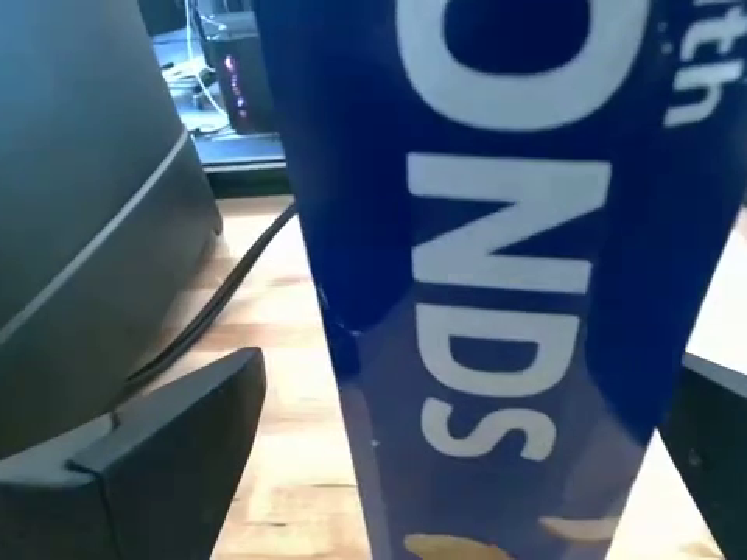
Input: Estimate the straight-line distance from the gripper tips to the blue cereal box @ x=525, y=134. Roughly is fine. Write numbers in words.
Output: seven centimetres
